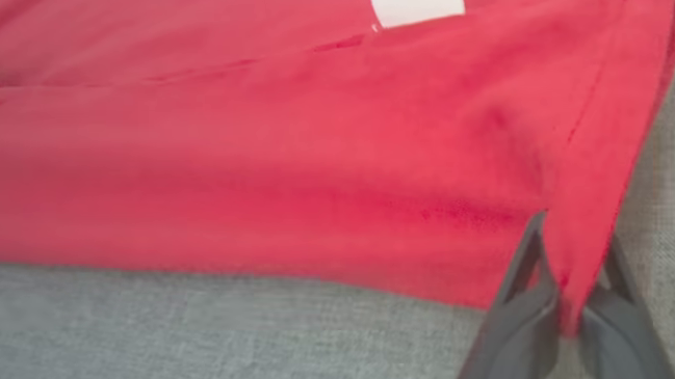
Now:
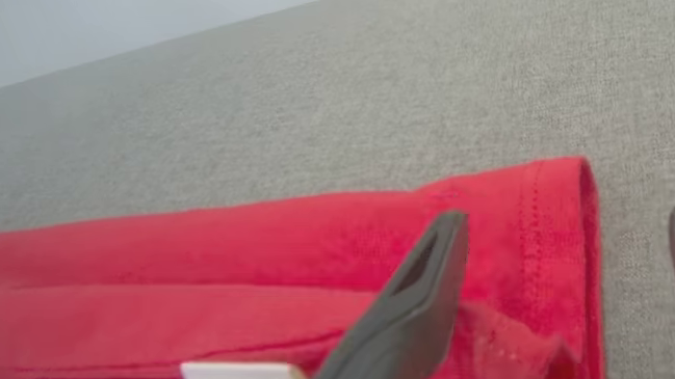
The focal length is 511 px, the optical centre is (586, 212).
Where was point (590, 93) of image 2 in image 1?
out of view
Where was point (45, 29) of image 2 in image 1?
out of view
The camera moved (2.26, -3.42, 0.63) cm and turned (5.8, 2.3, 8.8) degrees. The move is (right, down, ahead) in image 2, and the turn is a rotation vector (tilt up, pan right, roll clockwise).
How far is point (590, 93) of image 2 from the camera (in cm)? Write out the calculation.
In image 1: out of view, so can't triangulate
Depth ≈ 19.4 cm
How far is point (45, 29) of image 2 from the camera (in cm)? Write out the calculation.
In image 1: out of view, so can't triangulate
Depth ≈ 53.4 cm
